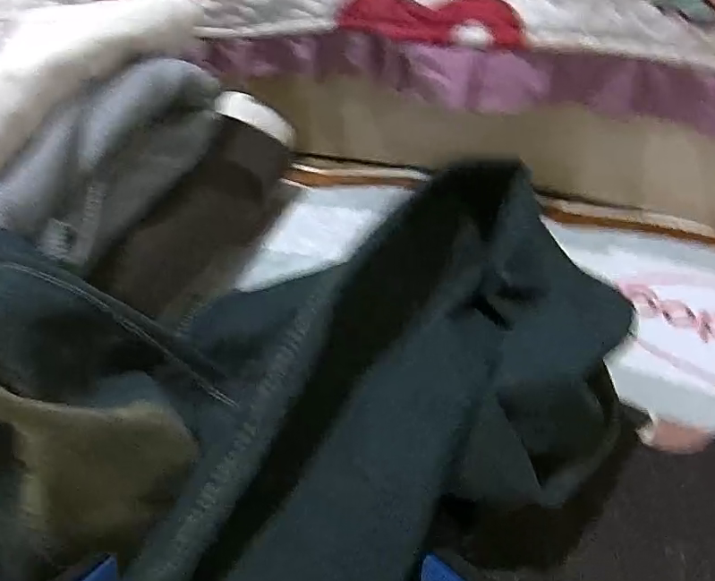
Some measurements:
Q: What's the z-distance of the spot at pixel [386, 549] from the camera? Give it in m. Tell me briefly.
A: About 0.230 meters.
Q: Estimate the distance that separates the spot at pixel [710, 114] and the spot at pixel [415, 111]. Give it in m. Tell me briefly.
A: Close to 0.246 meters.
Q: Measure the spot at pixel [435, 240] to the spot at pixel [386, 549], straight line. Give it in m. Tell me briefly.
A: The distance is about 0.146 meters.
Q: Can you estimate how far the spot at pixel [436, 309] is from the spot at pixel [84, 35]? Give it in m. Tell me briefly.
A: Around 0.294 meters.
Q: Between the spot at pixel [435, 240] and the spot at pixel [415, 111], which is further from where the shot was taken? Tell me briefly.
A: The spot at pixel [415, 111] is further.
Q: the camera and the spot at pixel [428, 506] more than 0.1 meters apart? Yes or no?
A: Yes.
